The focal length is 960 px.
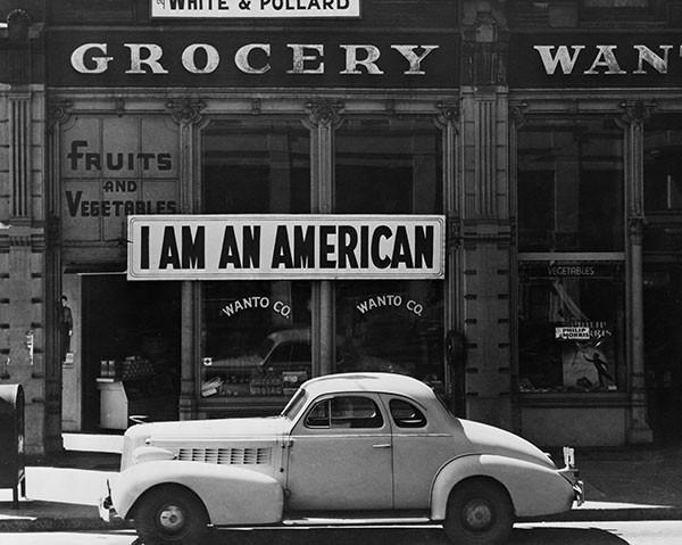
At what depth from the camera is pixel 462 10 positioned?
13.9 metres

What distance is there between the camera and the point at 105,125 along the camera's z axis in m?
13.9

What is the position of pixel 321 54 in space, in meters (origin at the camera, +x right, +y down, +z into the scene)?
(-0.29, -3.15, 13.84)

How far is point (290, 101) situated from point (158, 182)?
2.23 m

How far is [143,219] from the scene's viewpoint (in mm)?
13641

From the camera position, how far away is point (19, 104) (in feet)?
44.4

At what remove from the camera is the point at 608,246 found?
559 inches

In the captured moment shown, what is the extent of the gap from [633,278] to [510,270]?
5.95 feet

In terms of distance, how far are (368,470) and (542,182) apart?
6650 millimetres

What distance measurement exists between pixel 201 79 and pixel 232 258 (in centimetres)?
262

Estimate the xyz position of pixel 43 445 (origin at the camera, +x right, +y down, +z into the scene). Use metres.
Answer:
(-4.14, 2.41, 13.38)

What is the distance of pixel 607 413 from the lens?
46.0 feet

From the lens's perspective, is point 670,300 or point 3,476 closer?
point 3,476

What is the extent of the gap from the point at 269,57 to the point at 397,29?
1.89 m

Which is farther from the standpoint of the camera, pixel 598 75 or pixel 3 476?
pixel 598 75

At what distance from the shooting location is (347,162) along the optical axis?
45.9 ft

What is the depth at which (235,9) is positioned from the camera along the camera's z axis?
13.7m

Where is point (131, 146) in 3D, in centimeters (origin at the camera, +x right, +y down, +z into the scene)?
(-303, -182, 1387)

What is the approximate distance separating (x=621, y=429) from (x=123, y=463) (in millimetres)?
7797

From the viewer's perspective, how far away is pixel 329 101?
13.9 metres

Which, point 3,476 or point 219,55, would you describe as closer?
point 3,476
